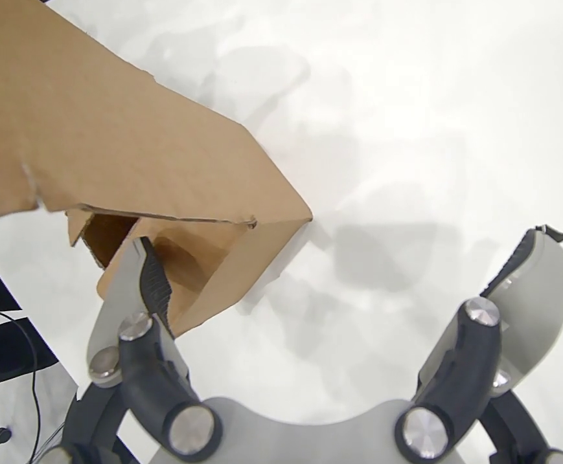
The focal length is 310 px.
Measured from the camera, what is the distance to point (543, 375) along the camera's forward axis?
0.150 metres

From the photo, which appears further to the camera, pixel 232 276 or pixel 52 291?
pixel 52 291

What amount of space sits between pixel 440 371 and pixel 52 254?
13.31 inches

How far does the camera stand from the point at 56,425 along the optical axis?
127.7cm

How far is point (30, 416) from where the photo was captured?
4.383 feet

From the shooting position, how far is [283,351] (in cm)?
21.2

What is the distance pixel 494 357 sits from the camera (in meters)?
0.065

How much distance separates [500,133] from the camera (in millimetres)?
151

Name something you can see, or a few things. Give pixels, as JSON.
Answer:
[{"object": "carton", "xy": [112, 148]}]

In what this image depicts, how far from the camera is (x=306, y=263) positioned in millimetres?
201

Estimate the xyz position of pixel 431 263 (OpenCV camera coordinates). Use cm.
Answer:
(8.4, 1.8, 17.0)

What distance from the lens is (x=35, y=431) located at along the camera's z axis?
4.354ft

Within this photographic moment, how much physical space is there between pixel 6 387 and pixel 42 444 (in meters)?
0.299

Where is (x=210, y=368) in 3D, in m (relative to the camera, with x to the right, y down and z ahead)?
(-0.053, 0.100, 0.236)

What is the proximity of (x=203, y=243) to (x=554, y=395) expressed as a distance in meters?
0.199

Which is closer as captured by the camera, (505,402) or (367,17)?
(505,402)

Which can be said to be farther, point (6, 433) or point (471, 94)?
point (6, 433)

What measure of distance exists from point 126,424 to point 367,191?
0.899 ft
